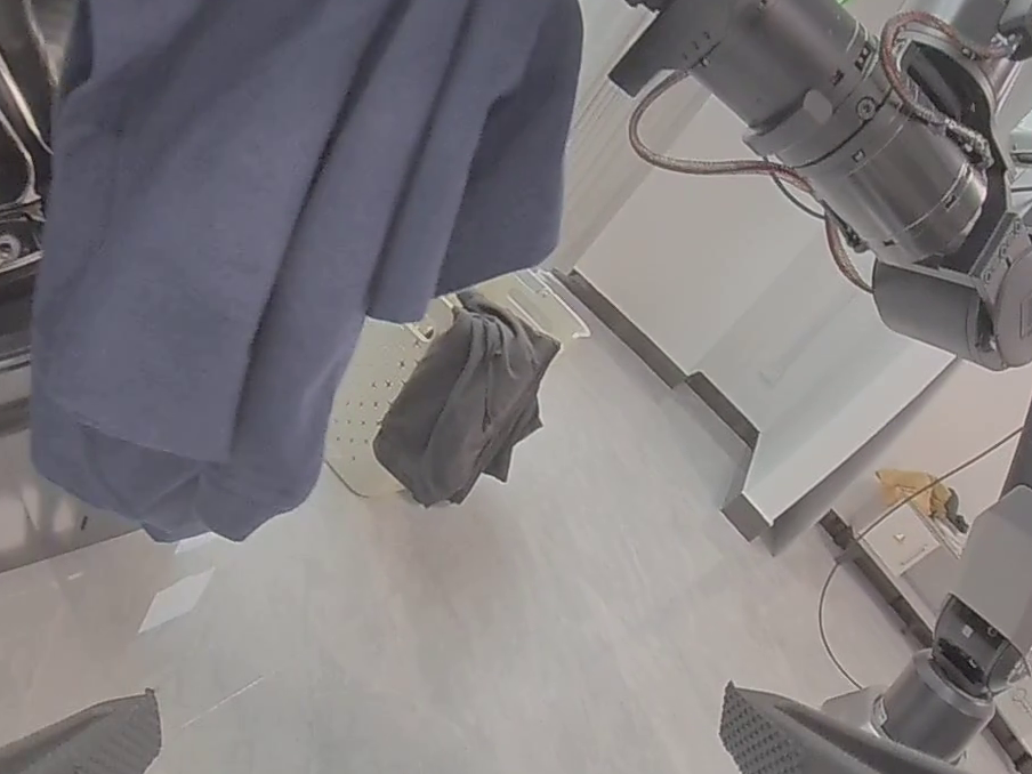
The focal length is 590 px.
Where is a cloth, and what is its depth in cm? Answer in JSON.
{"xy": [454, 425], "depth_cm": 74.0}
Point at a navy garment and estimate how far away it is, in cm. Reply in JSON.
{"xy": [325, 59], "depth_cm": 17.0}
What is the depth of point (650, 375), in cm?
240.7
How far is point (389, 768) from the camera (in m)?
0.609
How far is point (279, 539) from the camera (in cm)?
76.8
